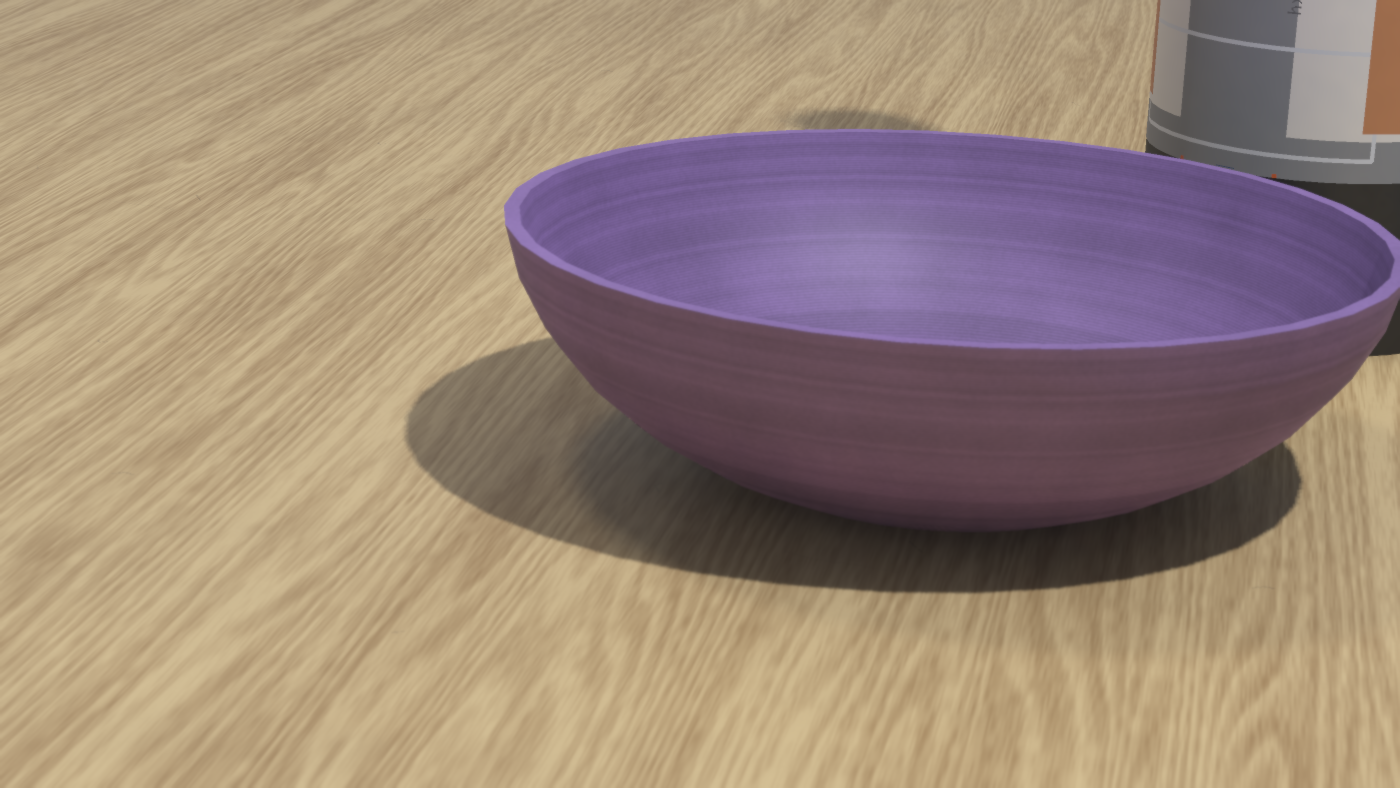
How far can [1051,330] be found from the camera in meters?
0.643

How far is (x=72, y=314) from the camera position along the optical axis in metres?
0.676

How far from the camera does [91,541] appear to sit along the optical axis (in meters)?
0.536

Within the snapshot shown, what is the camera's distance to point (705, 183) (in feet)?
2.118

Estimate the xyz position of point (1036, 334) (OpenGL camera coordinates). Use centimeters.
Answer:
(7.2, 1.3, -64.3)

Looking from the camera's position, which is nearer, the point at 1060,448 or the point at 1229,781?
the point at 1229,781

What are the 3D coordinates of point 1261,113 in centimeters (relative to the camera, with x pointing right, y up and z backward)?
(12.5, 6.2, -67.2)

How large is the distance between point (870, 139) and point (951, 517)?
0.144 meters

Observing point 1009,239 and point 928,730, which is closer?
point 928,730

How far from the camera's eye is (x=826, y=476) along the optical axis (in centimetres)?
52.8

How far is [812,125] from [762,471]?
14.96 inches

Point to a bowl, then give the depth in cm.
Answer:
(951, 277), 65.4 cm

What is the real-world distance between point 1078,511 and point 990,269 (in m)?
0.126

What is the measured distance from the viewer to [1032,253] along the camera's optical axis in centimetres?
65.4

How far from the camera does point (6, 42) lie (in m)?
0.980

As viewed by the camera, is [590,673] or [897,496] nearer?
[590,673]

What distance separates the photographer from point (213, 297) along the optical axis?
2.278 feet

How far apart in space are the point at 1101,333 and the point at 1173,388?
129 millimetres
